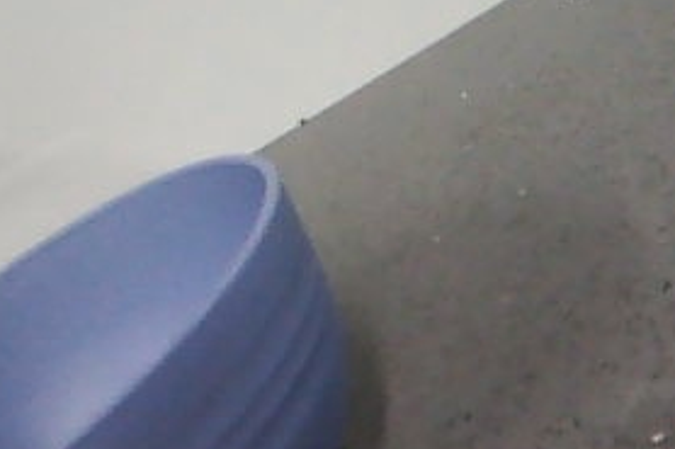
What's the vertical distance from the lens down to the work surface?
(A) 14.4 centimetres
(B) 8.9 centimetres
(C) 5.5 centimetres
A
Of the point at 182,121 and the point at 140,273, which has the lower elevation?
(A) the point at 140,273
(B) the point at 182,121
B
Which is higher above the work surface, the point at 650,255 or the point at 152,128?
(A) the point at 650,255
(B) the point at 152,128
B
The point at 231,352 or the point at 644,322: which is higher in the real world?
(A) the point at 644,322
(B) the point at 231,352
B
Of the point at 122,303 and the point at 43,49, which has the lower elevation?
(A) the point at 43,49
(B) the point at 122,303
B
